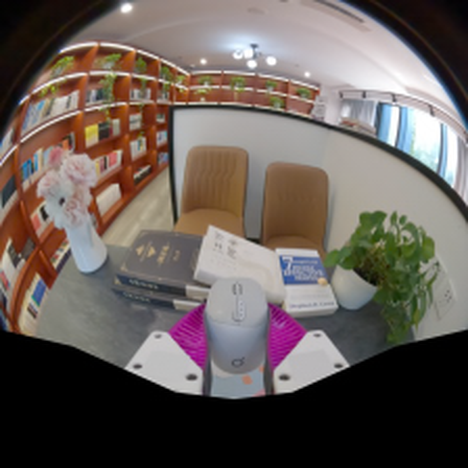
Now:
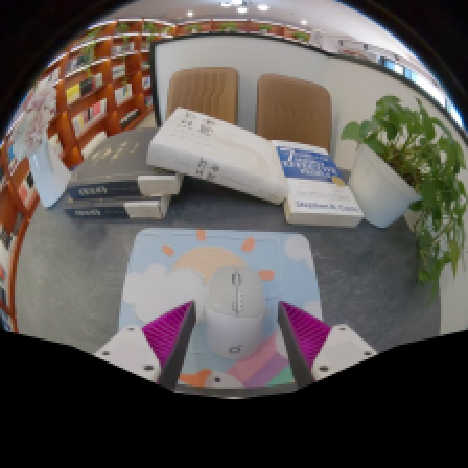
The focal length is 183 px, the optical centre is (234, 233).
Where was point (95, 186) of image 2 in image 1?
[147, 283]
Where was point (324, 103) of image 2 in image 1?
[323, 186]
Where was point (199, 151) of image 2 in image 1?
[229, 275]
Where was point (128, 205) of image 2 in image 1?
[176, 302]
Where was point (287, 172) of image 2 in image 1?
[285, 280]
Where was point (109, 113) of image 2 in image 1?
[124, 167]
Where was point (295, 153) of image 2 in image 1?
[293, 261]
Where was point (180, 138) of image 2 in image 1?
[216, 264]
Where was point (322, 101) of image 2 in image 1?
[321, 184]
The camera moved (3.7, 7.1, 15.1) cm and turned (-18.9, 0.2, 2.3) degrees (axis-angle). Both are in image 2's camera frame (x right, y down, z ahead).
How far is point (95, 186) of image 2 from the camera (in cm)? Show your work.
Match in image 1: (147, 283)
Lens distortion: too large to triangulate
Depth by eye ≈ 22.6 cm
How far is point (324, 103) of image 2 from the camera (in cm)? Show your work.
Match in image 1: (323, 186)
Lens distortion: too large to triangulate
Depth by eye ≈ 64.7 cm
